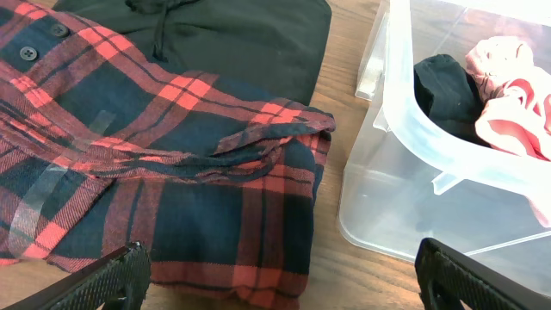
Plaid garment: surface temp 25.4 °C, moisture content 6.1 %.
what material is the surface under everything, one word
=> wood
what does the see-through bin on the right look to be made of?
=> clear plastic
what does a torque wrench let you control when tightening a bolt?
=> the tightening torque
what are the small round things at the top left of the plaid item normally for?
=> fastening clothing
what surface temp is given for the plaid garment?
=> 25.4 °C
Which is the closer of the two, the surface at (139, 245) or the red plaid shirt at (172, 172)?
=> The surface at (139, 245).
